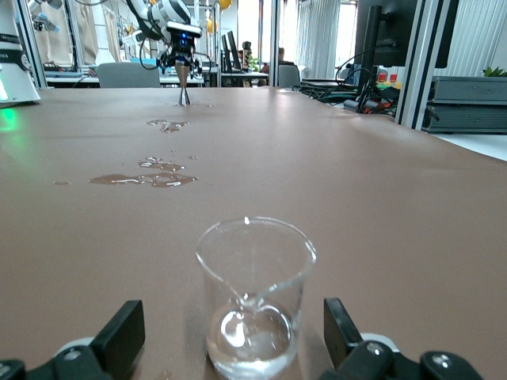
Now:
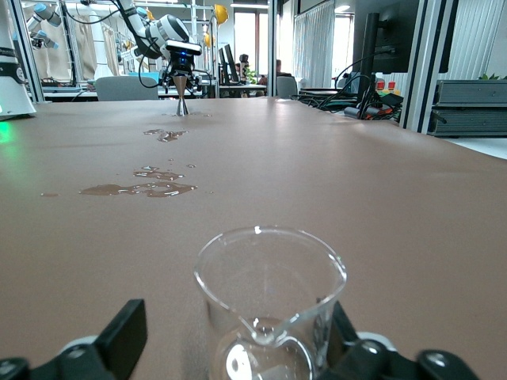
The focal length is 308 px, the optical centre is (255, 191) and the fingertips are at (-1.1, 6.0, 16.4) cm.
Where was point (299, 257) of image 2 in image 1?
[281, 244]
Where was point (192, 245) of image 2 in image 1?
[193, 232]
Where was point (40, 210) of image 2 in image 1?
[52, 198]
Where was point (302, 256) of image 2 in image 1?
[284, 243]
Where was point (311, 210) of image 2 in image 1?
[303, 203]
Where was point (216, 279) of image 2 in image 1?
[214, 262]
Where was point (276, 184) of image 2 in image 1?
[272, 177]
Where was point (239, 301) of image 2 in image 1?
[232, 280]
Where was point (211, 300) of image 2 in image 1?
[209, 274]
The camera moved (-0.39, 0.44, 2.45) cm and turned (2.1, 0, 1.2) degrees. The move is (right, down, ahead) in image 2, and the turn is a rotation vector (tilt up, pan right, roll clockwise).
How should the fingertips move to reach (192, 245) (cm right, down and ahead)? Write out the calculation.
Same point in image 1: (193, 232)
Lens distortion: small
With the camera's turn undone = (193, 232) rotated by (-2.1, 0, -1.2) degrees = (194, 245)
Parallax in x = 194 - 192 = 2 px, too small to triangulate
Depth: about 23.3 cm
Right of the camera = (x - centre x) * depth / focal length = (192 - 255) * 23.3 / 308 = -4.8 cm
Down from the camera = (y - centre y) * depth / focal length = (245 - 191) * 23.3 / 308 = 4.1 cm
Offset = (right, down, depth) - fingertips = (-4.8, 4.1, 23.3) - (-1.1, 6.0, 16.4) = (-3.7, -1.9, 6.9) cm
Between the fingers? no
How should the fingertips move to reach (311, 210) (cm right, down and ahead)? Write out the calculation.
Same point in image 1: (303, 203)
Lens distortion: small
With the camera's turn undone = (303, 203) rotated by (-2.1, 0, -1.2) degrees = (303, 213)
Parallax in x = 303 - 311 = -8 px, too small to triangulate
Depth: about 29.1 cm
Right of the camera = (x - centre x) * depth / focal length = (311 - 255) * 29.1 / 308 = 5.3 cm
Down from the camera = (y - centre y) * depth / focal length = (210 - 191) * 29.1 / 308 = 1.8 cm
Offset = (right, down, depth) - fingertips = (5.3, 1.8, 29.1) - (-1.1, 6.0, 16.4) = (6.4, -4.2, 12.7) cm
Between the fingers? no
